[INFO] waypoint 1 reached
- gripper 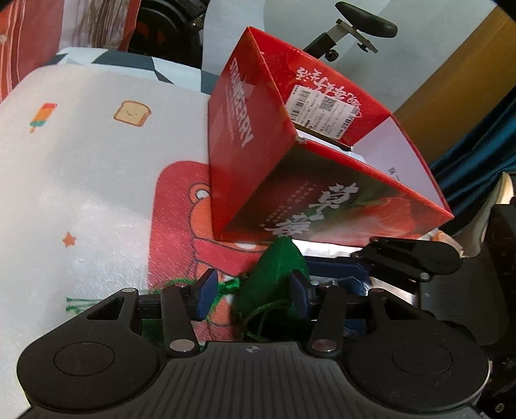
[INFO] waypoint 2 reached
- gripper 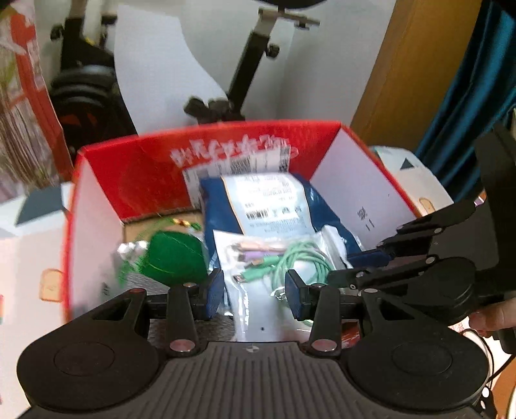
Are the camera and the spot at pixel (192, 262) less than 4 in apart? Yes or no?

no

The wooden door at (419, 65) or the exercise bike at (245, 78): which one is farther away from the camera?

the exercise bike

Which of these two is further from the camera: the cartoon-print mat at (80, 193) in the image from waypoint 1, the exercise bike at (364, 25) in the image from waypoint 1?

the exercise bike

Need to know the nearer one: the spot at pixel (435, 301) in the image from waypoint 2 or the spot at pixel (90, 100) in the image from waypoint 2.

the spot at pixel (435, 301) in the image from waypoint 2

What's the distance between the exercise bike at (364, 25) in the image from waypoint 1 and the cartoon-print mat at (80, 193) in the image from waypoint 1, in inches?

36.7 in

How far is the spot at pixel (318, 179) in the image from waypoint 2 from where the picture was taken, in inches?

13.0 in

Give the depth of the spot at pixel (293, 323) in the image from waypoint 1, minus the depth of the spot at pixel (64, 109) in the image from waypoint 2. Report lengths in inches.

-15.2 in

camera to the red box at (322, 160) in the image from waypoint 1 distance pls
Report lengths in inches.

5.4 in

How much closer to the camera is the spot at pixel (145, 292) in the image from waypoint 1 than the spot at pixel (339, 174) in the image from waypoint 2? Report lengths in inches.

5.2 in

